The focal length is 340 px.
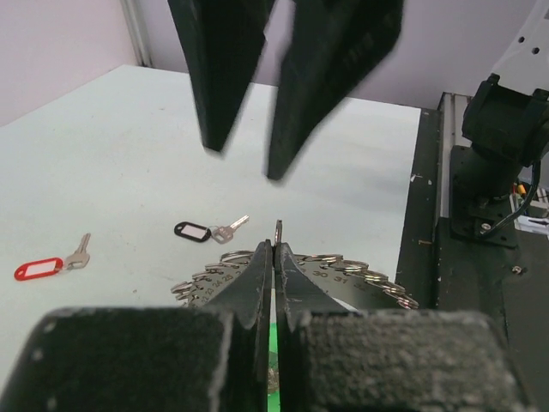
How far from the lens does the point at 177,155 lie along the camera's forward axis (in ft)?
1.726

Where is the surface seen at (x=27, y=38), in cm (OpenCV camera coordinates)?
(-45.0, -30.7, 59.9)

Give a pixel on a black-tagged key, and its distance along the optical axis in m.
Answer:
(192,231), 0.408 m

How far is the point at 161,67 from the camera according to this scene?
0.879 meters

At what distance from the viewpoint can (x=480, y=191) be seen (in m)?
0.418

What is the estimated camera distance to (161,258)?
378 mm

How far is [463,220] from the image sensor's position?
401 millimetres

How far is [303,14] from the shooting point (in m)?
0.099

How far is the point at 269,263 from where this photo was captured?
0.382 ft

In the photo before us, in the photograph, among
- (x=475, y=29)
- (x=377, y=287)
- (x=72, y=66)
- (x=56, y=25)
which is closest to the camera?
(x=377, y=287)

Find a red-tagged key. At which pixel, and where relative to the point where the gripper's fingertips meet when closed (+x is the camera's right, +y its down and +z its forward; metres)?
[39, 269], offset (-0.259, 0.050, 0.215)

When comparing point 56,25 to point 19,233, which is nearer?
point 19,233

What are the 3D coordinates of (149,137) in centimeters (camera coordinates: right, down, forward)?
(-21.7, -12.0, 56.6)

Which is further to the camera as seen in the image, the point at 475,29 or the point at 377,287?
the point at 475,29

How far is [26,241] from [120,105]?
352mm

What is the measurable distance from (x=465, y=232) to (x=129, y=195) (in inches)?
16.93

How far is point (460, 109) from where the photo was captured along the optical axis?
2.068 feet

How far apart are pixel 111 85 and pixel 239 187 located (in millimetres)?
468

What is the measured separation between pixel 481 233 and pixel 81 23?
2.701ft

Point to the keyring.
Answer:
(360, 269)
